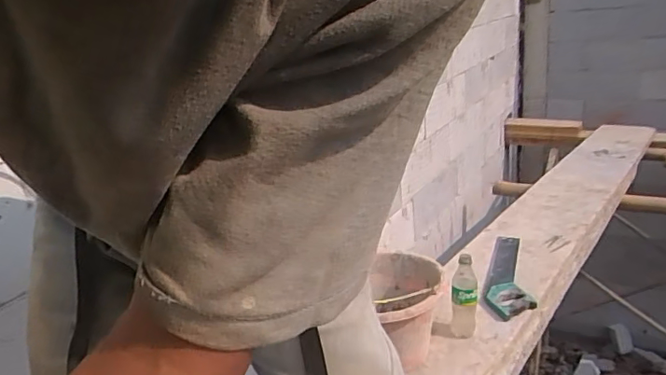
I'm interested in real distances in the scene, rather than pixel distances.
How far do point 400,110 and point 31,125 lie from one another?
0.164 meters

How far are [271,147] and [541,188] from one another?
224.5cm

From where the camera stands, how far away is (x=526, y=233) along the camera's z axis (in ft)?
5.809

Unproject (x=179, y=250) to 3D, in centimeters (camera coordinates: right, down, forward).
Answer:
(-6.7, 2.8, 22.9)

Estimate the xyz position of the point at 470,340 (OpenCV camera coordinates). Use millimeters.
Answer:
(331, 370, 1258)

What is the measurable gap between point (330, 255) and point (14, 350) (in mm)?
713

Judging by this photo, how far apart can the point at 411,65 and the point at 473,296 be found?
3.674 ft

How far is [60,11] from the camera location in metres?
0.168

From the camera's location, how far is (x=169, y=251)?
23.1cm

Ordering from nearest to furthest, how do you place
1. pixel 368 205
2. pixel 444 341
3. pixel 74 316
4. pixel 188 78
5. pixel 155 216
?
1. pixel 188 78
2. pixel 155 216
3. pixel 368 205
4. pixel 74 316
5. pixel 444 341

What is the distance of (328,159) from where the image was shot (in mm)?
233

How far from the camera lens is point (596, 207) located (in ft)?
6.800

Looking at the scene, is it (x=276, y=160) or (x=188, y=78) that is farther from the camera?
(x=276, y=160)

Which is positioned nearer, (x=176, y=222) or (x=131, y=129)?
(x=131, y=129)

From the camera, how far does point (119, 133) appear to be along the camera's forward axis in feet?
0.643

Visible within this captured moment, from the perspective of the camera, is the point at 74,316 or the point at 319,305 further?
the point at 74,316

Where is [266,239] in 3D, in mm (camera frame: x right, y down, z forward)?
(-29, 23, 229)

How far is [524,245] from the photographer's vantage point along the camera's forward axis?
1.703 meters

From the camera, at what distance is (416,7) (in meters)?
0.193

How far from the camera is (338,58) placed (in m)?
0.204

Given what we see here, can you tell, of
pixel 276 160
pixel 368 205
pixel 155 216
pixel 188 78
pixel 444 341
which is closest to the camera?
pixel 188 78

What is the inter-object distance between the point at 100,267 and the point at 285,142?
34.3cm
